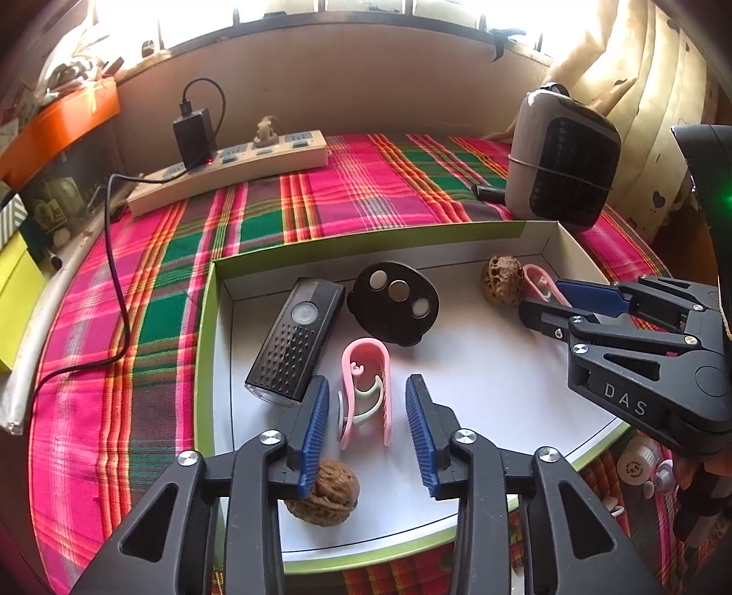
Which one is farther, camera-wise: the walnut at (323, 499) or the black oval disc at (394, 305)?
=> That's the black oval disc.
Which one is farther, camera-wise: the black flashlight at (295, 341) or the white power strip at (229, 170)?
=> That's the white power strip.
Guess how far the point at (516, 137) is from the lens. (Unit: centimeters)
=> Maybe 18.1 cm.
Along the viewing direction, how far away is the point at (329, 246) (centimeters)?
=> Its depth is about 14.9 cm.
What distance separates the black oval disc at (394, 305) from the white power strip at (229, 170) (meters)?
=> 0.249 m
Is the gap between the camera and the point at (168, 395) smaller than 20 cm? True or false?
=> True
